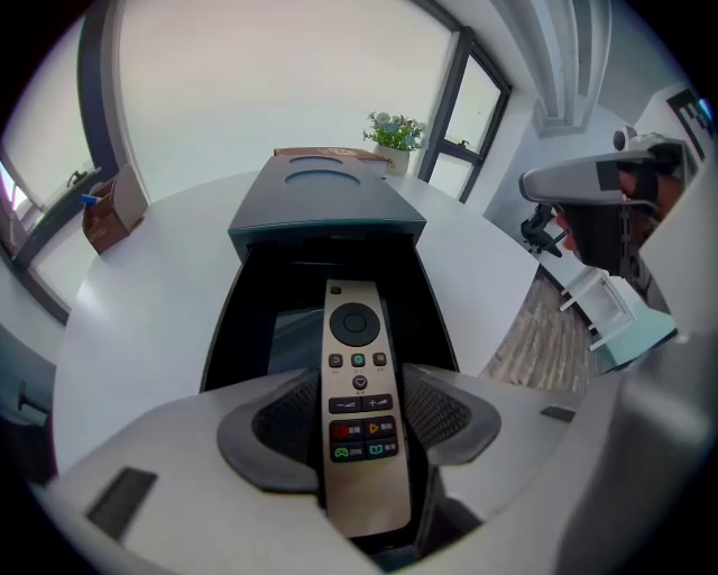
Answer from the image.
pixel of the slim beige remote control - <357, 361>
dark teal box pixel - <327, 208>
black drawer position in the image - <241, 320>
